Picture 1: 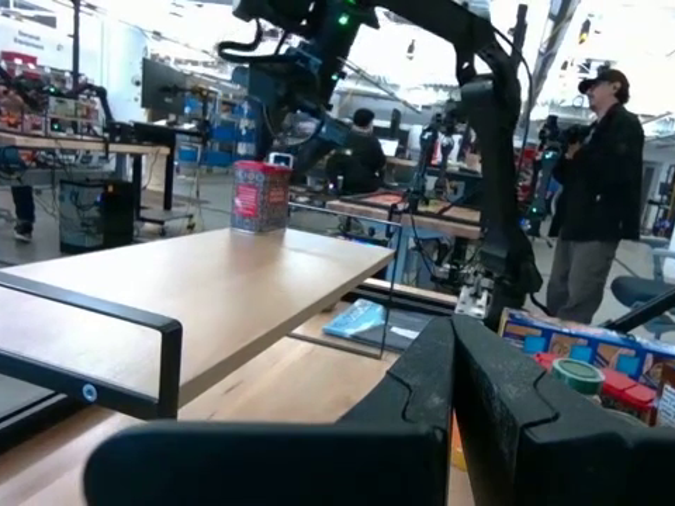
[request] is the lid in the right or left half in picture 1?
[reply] right
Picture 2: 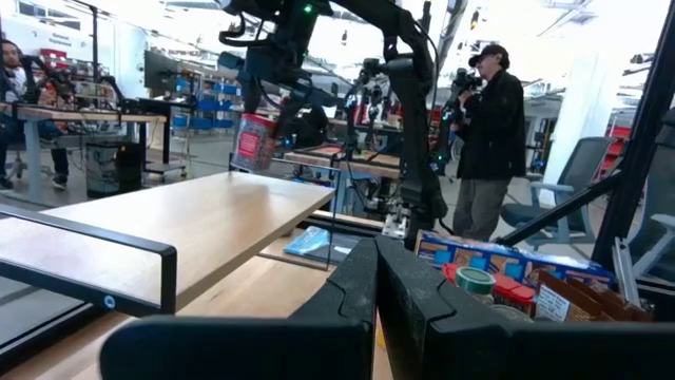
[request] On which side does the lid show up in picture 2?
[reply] right
